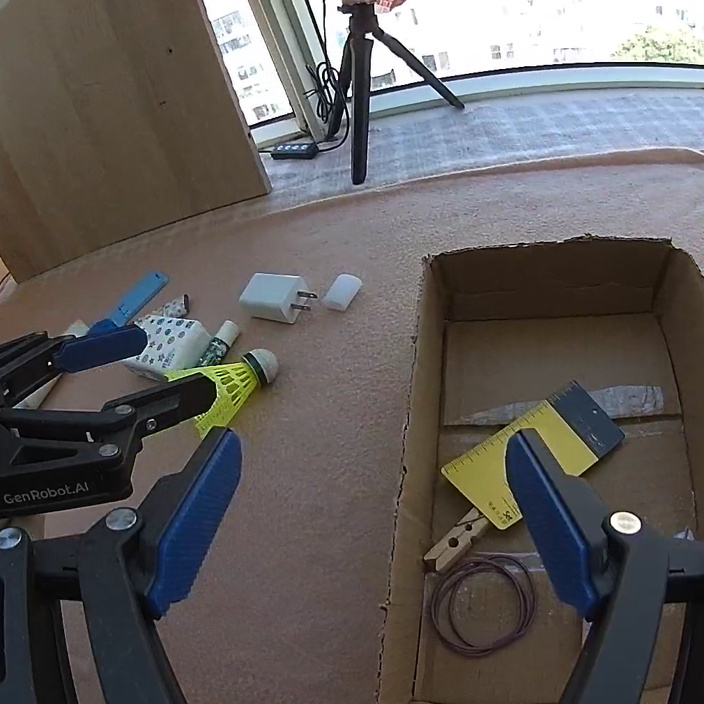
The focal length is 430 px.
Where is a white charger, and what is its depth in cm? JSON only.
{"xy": [274, 297], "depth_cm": 33.6}
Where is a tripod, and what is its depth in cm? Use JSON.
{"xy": [363, 20], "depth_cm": 37.3}
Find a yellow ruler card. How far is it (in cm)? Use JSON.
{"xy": [475, 473], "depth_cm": 21.9}
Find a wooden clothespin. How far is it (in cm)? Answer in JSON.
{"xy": [472, 526], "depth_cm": 20.4}
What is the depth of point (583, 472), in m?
0.206
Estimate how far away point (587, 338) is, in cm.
26.0
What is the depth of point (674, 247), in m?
0.214
